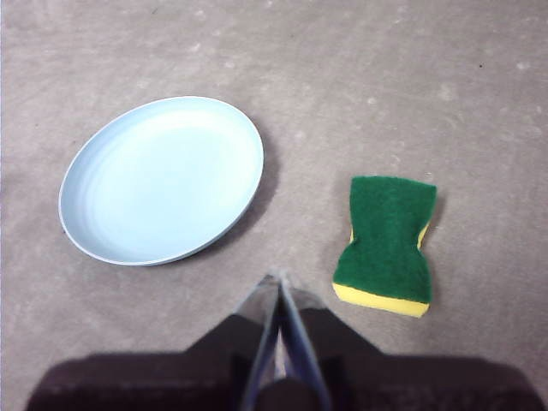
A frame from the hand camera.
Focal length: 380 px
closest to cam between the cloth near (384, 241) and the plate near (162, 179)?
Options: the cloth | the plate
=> the cloth
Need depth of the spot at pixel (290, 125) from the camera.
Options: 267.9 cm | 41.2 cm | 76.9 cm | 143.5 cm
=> 41.2 cm
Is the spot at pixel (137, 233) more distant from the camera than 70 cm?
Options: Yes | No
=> No
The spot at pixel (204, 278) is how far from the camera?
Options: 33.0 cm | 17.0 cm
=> 33.0 cm
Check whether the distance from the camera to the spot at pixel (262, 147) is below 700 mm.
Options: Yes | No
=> Yes
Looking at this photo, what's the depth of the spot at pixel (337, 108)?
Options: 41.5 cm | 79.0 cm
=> 41.5 cm
